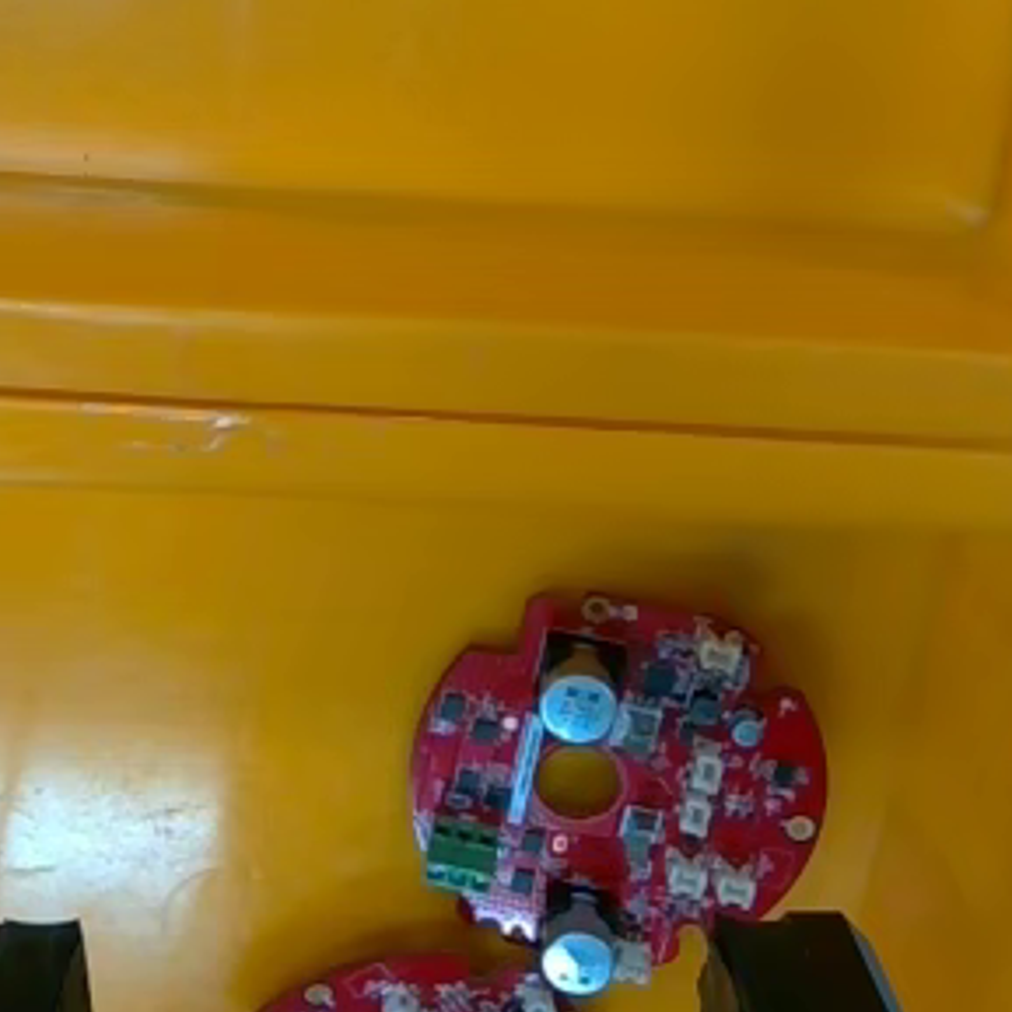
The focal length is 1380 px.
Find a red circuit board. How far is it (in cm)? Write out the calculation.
Location: (684, 702)
Edges: (430, 708), (810, 851)
Size in pixels = √((810 - 430)² + (851 - 708)²) = 406 px
True size ≈ 9.0 cm
Depth = focal length · true size / size in pixels = 1380 · 9.0 / 406 = 30.6 cm
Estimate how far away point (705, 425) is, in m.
0.220
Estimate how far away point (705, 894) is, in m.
0.303
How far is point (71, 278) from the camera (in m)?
0.221
